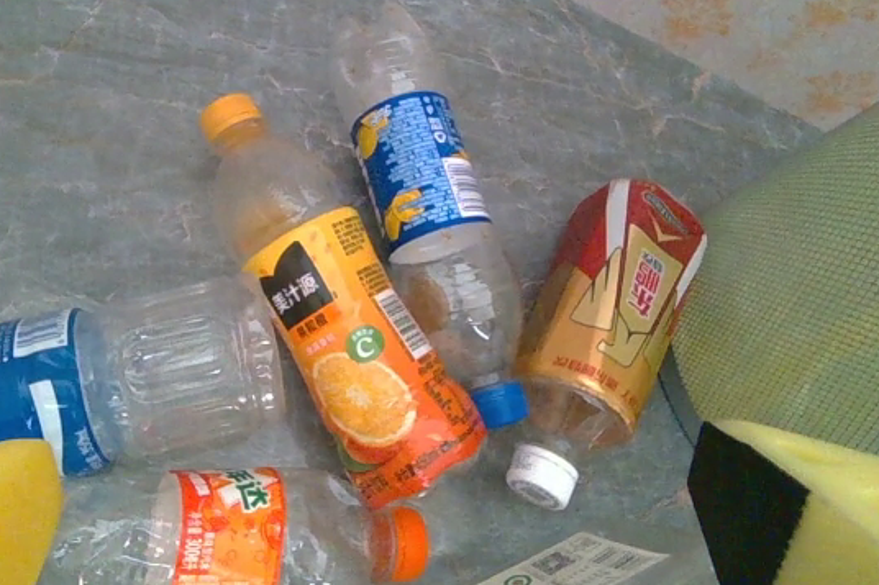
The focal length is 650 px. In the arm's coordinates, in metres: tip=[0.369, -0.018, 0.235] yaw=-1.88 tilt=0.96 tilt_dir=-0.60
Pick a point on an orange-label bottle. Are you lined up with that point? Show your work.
Orange-label bottle: at (232, 538)
Spot straight below the gripper: (208, 500)
Error right in the image ~ 0.009 m
Error up in the image ~ -0.013 m
Image right, in the arm's axes = (cos(yaw), sin(yaw)) = (cos(-1.88), sin(-1.88)) = (-0.304, -0.953)
Image up, in the arm's axes = (-sin(yaw), cos(yaw)) = (0.953, -0.304)
Move = error right * image right + error up * image up = 0.009 * (-0.304, -0.953) + (-0.013) * (0.953, -0.304) = (-0.015, -0.005) m
New position = tip + move = (0.369, -0.018) + (-0.015, -0.005) = (0.354, -0.023) m
Length of the move = sqrt((-0.015)**2 + (-0.005)**2) = 0.016 m
Lined up (within 0.02 m)? 0.016 < 0.02, so yes
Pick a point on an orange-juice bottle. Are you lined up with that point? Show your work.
Orange-juice bottle: at (402, 423)
Spot straight below the gripper: (208, 500)
Error right in the image ~ 0.076 m
Error up in the image ~ 0.029 m
Image right, in the arm's axes = (cos(yaw), sin(yaw)) = (cos(-1.88), sin(-1.88)) = (-0.304, -0.953)
Image up, in the arm's axes = (-sin(yaw), cos(yaw)) = (0.953, -0.304)
Move = error right * image right + error up * image up = 0.076 * (-0.304, -0.953) + 0.029 * (0.953, -0.304) = (0.005, -0.081) m
New position = tip + move = (0.369, -0.018) + (0.005, -0.081) = (0.374, -0.099) m
Length of the move = sqrt(0.005**2 + (-0.081)**2) = 0.081 m
Lined up (within 0.02 m)? 0.081 >= 0.02, so no
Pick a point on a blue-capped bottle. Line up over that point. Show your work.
Blue-capped bottle: at (455, 279)
Spot straight below the gripper: (208, 500)
Error right in the image ~ 0.109 m
Error up in the image ~ 0.100 m
Image right, in the arm's axes = (cos(yaw), sin(yaw)) = (cos(-1.88), sin(-1.88)) = (-0.304, -0.953)
Image up, in the arm's axes = (-sin(yaw), cos(yaw)) = (0.953, -0.304)
Move = error right * image right + error up * image up = 0.109 * (-0.304, -0.953) + 0.100 * (0.953, -0.304) = (0.062, -0.134) m
New position = tip + move = (0.369, -0.018) + (0.062, -0.134) = (0.431, -0.152) m
Length of the move = sqrt(0.062**2 + (-0.134)**2) = 0.148 m
Lined up before moving (within 0.02 m)? 0.148 >= 0.02, so no
